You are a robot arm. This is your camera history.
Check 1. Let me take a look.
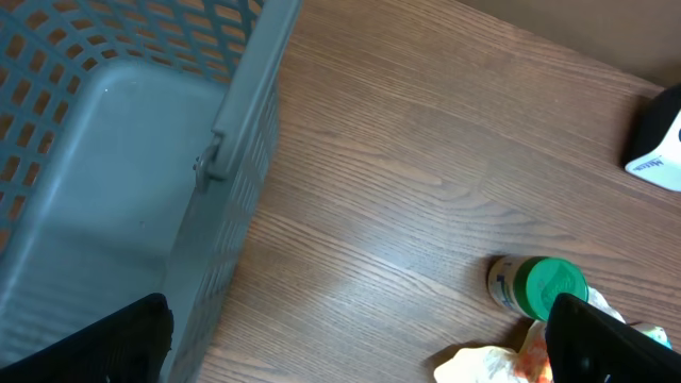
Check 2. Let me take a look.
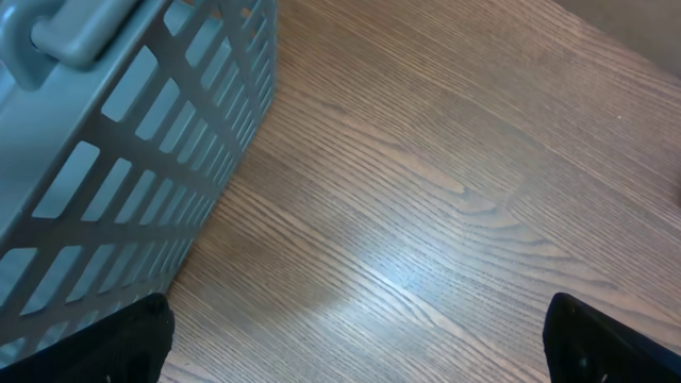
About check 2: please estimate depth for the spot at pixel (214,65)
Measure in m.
0.160m.
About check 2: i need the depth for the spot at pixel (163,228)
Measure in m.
0.205m.
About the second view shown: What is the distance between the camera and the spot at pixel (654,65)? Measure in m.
0.398m.
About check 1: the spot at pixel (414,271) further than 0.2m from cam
Yep.
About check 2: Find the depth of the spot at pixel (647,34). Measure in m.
0.400m.
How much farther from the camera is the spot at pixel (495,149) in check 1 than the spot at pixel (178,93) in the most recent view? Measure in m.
0.317m.
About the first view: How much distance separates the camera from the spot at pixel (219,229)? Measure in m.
0.153m.
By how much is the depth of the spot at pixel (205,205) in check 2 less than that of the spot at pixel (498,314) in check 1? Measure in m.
0.141m.
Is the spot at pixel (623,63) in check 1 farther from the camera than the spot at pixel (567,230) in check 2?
Yep.
